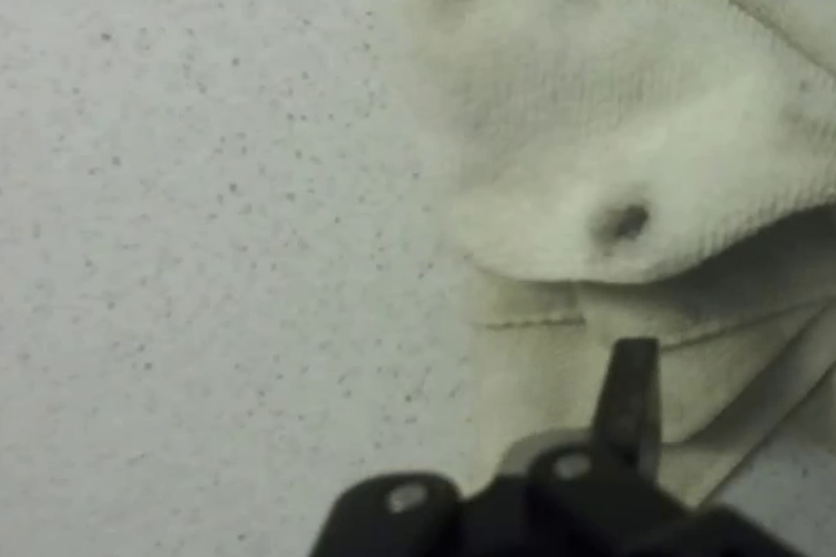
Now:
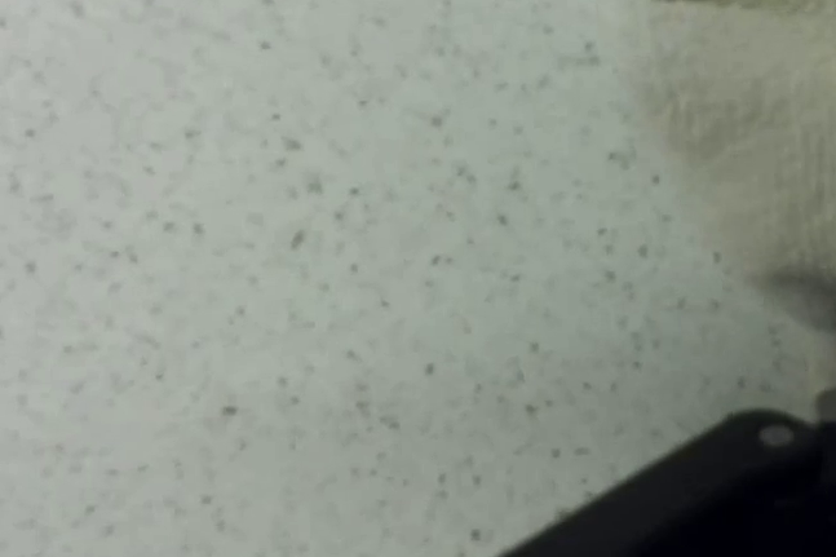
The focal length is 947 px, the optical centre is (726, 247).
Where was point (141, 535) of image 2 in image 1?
[28, 93]
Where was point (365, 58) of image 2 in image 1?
out of view
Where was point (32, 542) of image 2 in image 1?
out of view
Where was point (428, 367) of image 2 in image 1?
[234, 55]
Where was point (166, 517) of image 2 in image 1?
[46, 88]
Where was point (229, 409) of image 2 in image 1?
[104, 31]
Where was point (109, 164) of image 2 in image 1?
out of view
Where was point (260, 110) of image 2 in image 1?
out of view
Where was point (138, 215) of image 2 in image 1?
out of view
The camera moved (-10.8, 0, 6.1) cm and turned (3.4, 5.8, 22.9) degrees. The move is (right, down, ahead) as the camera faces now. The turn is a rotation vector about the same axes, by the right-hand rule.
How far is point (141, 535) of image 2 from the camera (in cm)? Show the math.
Same point in image 1: (28, 93)
Lens distortion: small
With the camera's turn undone = (28, 93) rotated by (-3.4, -5.8, -22.9) degrees = (-125, 466)
Disparity in x = -125 − 141 = -266 px
Pixels from centre = -125 − 726 = -851 px
Depth = (focal length × move right − pixels from centre × move ahead) ÷ disparity = (947 × (-10.8) − (-851) × 6.1) ÷ (-266) = (-10227.6 − (-5191.1)) ÷ (-266) = -5036.5 ÷ (-266) = 18.9 cm
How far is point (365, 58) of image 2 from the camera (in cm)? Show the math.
Same point in image 1: out of view, so can't triangulate
Estimated depth ≈ 16.7 cm
